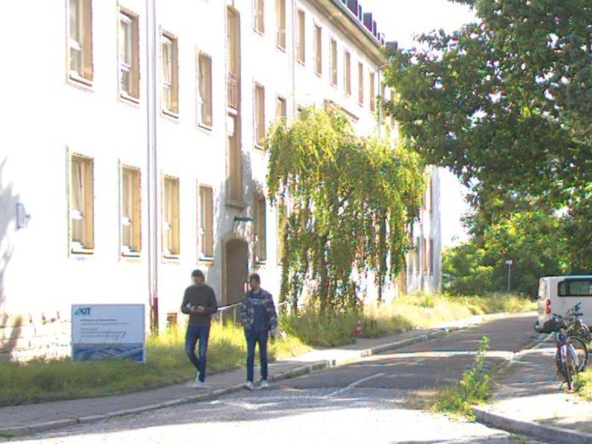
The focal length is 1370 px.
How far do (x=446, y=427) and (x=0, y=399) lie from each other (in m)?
8.20

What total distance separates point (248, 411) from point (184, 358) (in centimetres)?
798

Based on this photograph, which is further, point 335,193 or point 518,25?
point 335,193

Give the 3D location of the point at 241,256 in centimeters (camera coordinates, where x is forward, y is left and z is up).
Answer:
(4250, 166, -102)

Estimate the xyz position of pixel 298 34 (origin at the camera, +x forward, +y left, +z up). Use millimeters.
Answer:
(50870, -118, 6524)

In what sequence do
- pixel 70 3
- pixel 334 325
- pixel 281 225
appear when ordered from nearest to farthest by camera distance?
pixel 70 3, pixel 334 325, pixel 281 225

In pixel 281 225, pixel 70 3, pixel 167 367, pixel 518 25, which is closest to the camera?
pixel 167 367

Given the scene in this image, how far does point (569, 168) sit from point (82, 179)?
11037mm

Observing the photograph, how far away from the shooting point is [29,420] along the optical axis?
18.0 m

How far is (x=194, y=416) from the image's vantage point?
1734cm

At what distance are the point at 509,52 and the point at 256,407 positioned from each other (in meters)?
13.8

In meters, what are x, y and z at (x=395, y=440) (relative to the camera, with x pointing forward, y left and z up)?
(13.97, -1.02, -2.13)

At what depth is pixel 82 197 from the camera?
3057 cm

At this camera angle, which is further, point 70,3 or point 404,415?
point 70,3

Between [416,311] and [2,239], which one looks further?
[416,311]

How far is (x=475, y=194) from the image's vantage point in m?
32.0

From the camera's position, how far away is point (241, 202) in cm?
4219

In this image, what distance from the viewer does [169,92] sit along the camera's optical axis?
3643cm

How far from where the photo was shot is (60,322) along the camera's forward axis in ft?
93.9

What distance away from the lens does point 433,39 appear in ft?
107

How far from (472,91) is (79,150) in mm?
9548

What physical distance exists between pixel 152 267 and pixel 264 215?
1116cm

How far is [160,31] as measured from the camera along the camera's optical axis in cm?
3522
